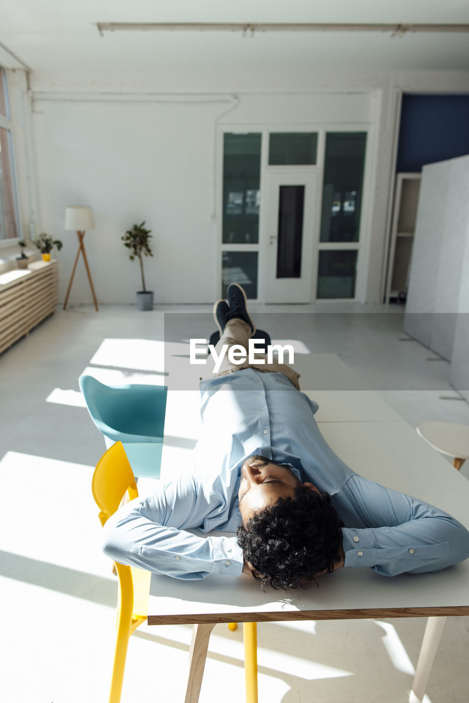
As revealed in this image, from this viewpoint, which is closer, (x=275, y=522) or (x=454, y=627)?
(x=275, y=522)

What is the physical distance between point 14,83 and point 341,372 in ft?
22.3

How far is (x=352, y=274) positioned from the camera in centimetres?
805

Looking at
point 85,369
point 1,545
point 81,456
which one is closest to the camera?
point 1,545

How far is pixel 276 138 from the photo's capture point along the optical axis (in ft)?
24.2

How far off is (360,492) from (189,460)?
23.6 inches

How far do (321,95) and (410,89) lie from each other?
4.27 ft

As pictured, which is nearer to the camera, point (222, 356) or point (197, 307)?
point (222, 356)

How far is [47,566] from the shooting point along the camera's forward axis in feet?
6.84

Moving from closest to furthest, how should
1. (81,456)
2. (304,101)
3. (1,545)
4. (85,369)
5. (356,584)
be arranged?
1. (356,584)
2. (1,545)
3. (81,456)
4. (85,369)
5. (304,101)

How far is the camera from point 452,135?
7.57 metres

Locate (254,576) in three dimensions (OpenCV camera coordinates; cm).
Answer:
(5, 55, 120)

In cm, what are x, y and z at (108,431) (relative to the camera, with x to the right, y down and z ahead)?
(-54, 34, 210)

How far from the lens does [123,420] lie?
101 inches

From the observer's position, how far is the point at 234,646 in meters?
1.73

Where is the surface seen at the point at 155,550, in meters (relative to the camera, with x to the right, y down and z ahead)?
(-0.19, 0.47, 1.17)

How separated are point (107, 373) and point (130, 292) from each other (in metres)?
3.50

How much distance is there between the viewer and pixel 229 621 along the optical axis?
108cm

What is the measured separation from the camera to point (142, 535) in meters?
1.21

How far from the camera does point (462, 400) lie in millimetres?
4141

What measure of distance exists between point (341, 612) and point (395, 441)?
3.19 ft

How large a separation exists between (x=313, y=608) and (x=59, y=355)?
454cm
